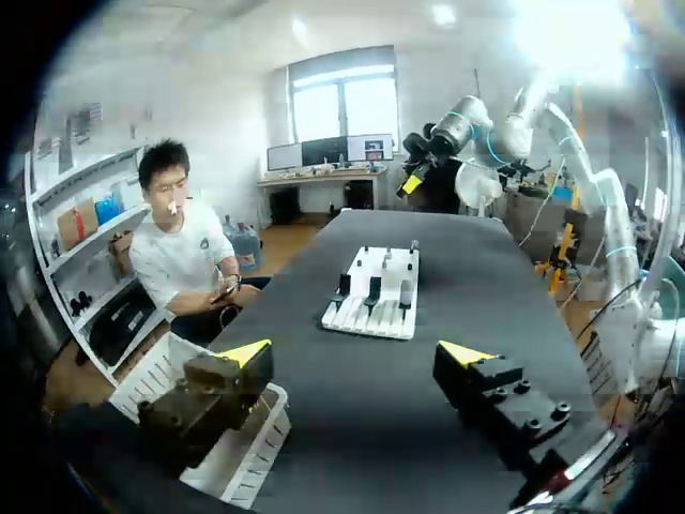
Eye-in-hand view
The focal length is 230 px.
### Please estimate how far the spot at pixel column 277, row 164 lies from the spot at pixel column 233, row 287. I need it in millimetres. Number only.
2702

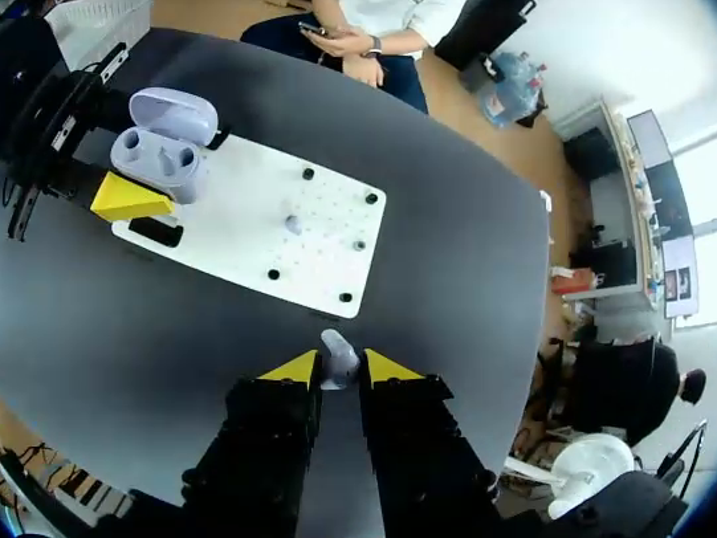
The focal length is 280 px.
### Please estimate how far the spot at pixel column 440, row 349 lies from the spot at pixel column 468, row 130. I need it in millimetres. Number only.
1653

